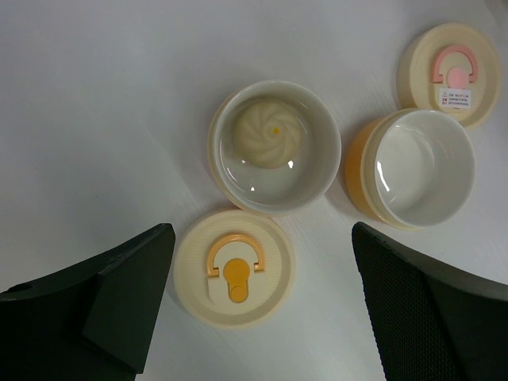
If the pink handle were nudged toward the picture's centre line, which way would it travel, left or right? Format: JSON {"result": "left"}
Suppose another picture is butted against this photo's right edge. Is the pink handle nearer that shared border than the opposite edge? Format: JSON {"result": "yes"}
